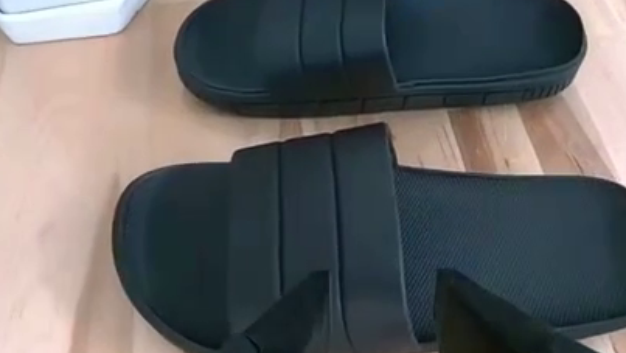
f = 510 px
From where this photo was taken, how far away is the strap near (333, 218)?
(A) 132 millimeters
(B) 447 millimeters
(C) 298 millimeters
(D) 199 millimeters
(D) 199 millimeters
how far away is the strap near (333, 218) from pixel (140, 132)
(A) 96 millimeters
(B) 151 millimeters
(B) 151 millimeters
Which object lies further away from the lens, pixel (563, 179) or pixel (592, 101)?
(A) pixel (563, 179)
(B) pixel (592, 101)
(B) pixel (592, 101)
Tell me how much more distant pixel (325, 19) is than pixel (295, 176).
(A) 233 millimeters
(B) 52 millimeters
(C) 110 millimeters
(B) 52 millimeters
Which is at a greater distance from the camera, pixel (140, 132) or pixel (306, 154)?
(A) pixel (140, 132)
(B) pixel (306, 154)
(A) pixel (140, 132)
